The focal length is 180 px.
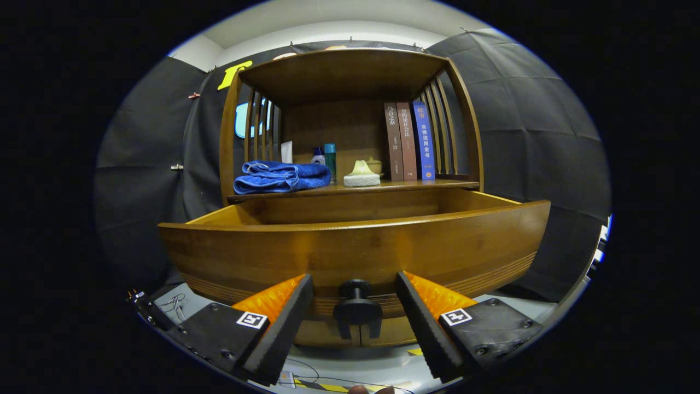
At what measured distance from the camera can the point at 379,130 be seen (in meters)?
0.61

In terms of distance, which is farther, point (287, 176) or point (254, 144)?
point (254, 144)

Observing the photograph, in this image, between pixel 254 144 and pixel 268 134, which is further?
pixel 268 134

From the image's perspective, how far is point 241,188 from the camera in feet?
1.10

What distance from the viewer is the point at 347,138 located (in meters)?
0.62

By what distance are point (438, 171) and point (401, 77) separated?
35.7 centimetres

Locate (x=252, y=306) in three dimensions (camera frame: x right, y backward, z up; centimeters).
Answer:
(-6.3, -8.1, -7.3)

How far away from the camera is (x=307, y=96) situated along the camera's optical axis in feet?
1.69

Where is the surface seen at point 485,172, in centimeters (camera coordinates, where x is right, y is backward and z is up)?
(69.1, -74.8, 19.5)

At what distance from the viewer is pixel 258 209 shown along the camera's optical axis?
381 millimetres

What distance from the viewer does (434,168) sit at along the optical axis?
0.50 m

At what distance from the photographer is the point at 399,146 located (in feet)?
1.53

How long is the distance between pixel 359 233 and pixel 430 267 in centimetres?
8.1

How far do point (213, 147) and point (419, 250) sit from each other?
4.342 ft

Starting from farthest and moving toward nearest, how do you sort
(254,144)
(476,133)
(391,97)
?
1. (391,97)
2. (254,144)
3. (476,133)

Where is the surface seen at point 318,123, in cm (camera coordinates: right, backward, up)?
(-13.7, -60.5, 34.8)

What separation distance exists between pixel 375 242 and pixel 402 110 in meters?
0.48

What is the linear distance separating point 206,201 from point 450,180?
1.33m

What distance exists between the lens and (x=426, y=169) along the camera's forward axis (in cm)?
46.1

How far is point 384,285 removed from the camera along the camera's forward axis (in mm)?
150

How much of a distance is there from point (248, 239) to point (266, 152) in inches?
17.86

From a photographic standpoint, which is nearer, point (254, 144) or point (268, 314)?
point (268, 314)

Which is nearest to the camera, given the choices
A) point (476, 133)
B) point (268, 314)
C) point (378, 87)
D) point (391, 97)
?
point (268, 314)
